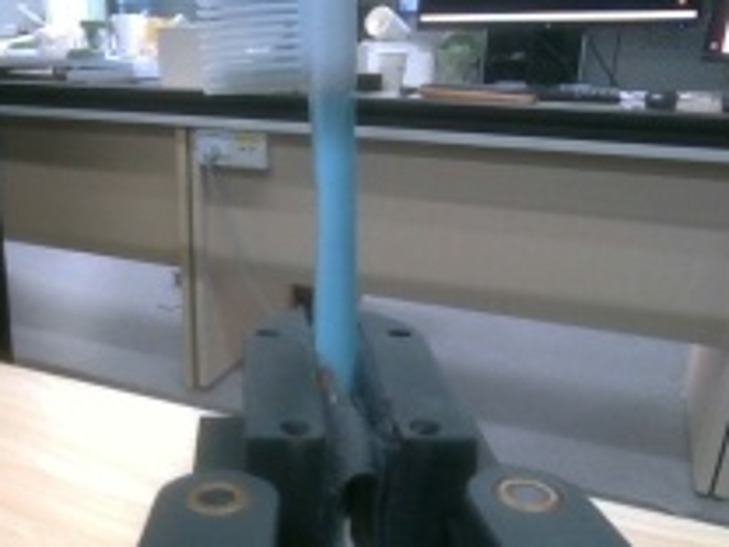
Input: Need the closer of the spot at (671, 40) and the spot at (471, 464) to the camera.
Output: the spot at (471, 464)
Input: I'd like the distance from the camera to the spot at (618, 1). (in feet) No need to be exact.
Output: 6 feet
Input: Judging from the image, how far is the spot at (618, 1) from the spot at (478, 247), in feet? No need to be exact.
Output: 2 feet
